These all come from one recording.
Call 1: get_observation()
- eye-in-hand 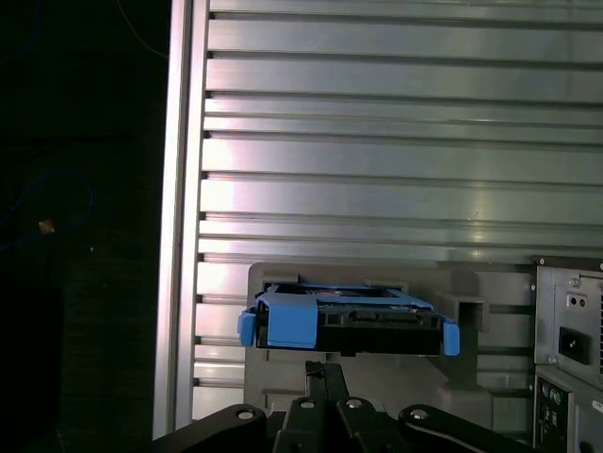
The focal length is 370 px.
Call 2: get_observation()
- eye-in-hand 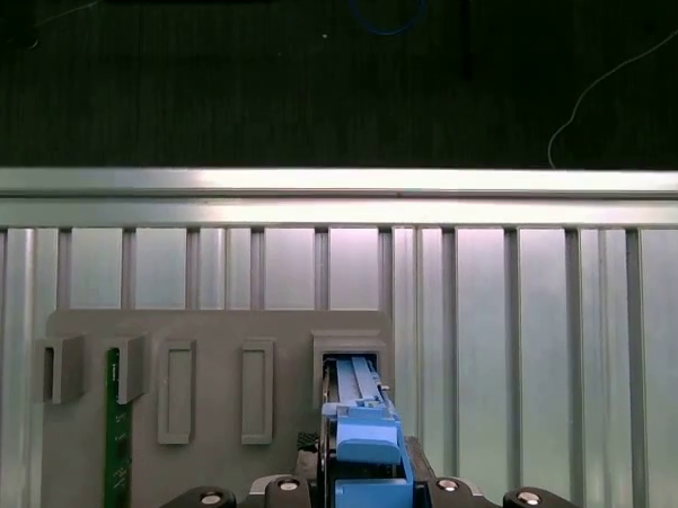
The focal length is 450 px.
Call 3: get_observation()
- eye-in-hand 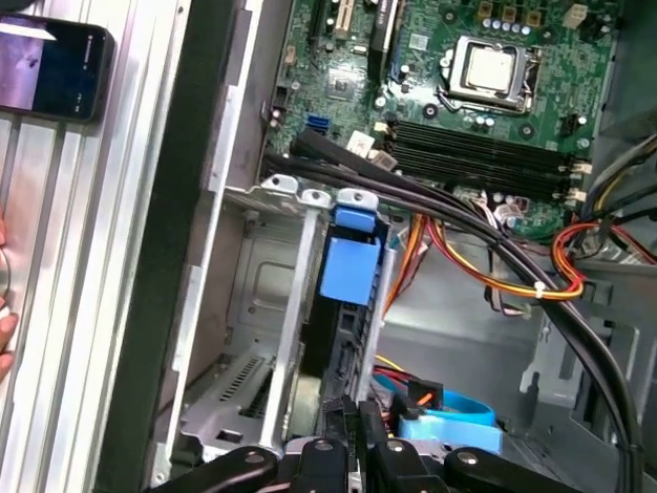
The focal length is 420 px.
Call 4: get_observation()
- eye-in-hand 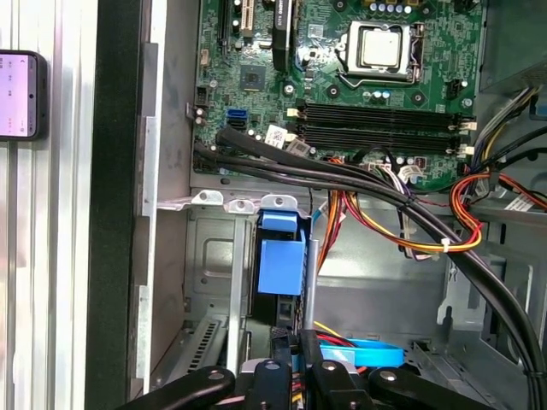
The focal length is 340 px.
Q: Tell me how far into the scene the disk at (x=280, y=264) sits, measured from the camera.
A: 16.3 cm
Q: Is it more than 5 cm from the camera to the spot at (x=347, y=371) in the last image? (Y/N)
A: Y
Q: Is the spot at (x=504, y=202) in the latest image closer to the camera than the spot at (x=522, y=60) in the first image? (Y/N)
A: Y
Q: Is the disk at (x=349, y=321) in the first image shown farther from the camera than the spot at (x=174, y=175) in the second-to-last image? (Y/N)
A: Y
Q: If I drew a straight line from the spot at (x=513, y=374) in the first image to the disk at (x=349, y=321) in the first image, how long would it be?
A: 24.7 cm
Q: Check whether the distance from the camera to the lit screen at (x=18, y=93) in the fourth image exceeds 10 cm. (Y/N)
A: Y
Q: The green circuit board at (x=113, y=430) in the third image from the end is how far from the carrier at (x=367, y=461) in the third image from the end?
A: 18.6 cm
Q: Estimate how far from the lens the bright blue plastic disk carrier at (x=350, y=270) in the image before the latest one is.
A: 17.9 cm
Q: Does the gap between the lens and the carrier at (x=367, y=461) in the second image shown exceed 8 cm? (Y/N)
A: Y
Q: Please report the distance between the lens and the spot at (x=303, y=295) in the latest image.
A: 17.6 cm
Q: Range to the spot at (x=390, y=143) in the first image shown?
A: 35.9 cm
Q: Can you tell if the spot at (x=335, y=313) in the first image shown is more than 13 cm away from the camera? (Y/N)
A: Y
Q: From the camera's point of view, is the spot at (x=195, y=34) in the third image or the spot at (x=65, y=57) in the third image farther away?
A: the spot at (x=65, y=57) in the third image
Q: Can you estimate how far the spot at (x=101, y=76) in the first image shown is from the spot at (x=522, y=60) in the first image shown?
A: 121.6 cm
